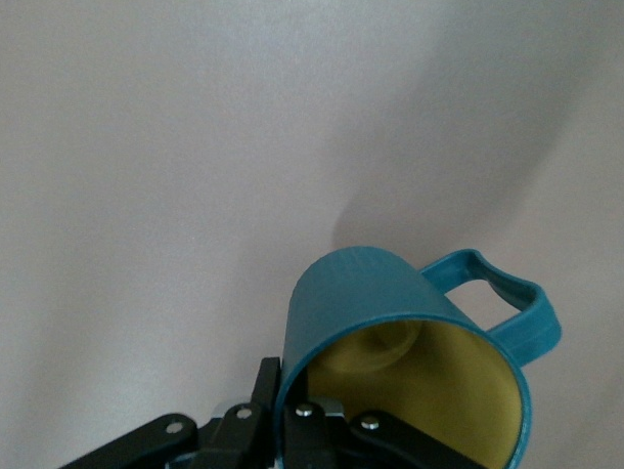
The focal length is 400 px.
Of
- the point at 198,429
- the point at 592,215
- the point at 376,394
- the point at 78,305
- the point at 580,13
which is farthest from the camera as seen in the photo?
the point at 78,305

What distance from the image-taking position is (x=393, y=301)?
130mm

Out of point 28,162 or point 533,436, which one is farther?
point 533,436

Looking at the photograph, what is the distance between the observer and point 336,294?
149 millimetres

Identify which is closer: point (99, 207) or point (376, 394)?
point (376, 394)

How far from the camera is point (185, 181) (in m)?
0.257

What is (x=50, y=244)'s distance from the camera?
26.9cm

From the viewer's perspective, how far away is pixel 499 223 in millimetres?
257

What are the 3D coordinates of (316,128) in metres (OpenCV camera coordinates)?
(0.003, -0.066, 0.247)

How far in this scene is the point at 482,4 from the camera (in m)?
0.226

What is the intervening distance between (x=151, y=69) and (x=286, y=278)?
15.6 cm

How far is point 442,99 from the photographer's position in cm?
24.0

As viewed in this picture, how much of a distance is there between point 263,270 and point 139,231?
0.088 metres

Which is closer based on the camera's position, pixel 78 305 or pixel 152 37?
pixel 152 37

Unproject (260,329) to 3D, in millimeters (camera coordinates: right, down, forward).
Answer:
(-37, 67, 280)

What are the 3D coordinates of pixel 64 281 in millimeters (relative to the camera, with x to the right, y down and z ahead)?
(-172, 32, 274)

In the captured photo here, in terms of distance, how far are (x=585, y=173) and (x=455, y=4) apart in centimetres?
13.2

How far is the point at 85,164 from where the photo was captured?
255 millimetres

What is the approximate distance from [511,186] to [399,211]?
0.073m

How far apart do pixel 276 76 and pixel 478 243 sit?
0.167 meters

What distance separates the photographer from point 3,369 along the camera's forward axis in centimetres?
29.0

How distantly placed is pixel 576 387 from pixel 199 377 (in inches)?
10.77

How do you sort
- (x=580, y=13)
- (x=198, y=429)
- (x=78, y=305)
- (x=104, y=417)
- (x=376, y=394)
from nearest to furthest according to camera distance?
(x=198, y=429) → (x=376, y=394) → (x=580, y=13) → (x=78, y=305) → (x=104, y=417)
